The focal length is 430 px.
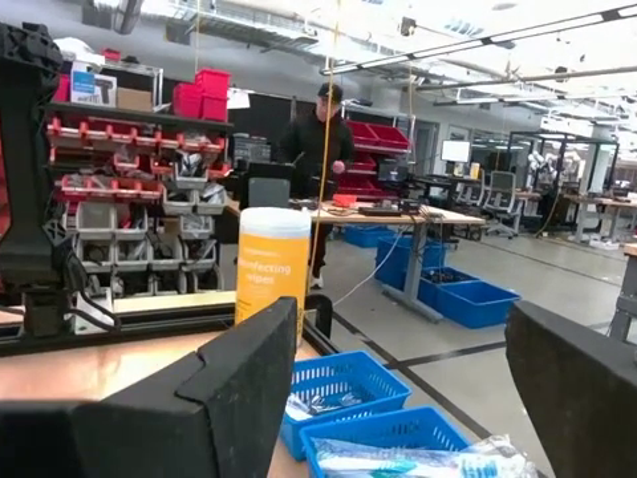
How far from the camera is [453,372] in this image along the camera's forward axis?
91.22 inches

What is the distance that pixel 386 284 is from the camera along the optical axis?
3462 mm

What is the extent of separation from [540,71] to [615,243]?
89.93 inches

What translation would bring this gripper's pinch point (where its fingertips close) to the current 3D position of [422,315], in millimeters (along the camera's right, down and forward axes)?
(731, 528, 2918)

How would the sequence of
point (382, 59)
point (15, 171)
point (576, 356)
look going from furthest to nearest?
point (382, 59)
point (15, 171)
point (576, 356)

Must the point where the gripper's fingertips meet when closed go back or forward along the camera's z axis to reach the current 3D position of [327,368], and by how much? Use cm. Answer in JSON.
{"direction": "forward", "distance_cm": 44.7}

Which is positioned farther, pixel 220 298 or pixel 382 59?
pixel 382 59

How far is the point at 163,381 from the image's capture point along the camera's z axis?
0.065 metres

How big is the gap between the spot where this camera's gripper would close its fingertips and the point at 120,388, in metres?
0.549

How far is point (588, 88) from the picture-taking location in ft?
16.387

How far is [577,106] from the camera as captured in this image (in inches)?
203.20

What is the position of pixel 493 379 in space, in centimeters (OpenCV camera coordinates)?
(95.6, 76.6, 226.4)

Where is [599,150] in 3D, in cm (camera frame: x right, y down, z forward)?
(338.3, -106.4, 487.6)

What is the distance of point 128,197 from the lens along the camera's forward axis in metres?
2.097

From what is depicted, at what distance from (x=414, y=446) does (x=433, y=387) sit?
1.853 metres

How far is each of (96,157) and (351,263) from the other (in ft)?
8.147

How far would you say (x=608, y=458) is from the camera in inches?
2.50

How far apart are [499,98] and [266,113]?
2.940 metres

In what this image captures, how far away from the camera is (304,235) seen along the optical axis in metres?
0.653

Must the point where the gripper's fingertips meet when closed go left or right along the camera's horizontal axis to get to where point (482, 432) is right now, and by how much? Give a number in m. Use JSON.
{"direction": "right", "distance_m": 0.701}

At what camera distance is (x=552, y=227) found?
5334 mm

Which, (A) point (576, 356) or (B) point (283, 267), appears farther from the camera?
(B) point (283, 267)

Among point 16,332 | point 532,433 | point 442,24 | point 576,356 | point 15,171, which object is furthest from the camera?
point 442,24

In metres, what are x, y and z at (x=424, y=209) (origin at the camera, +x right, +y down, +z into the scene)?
(0.737, -0.206, 2.937)

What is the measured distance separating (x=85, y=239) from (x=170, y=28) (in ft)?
12.778

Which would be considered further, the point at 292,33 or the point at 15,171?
the point at 292,33

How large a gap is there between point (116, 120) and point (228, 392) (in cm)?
222.2
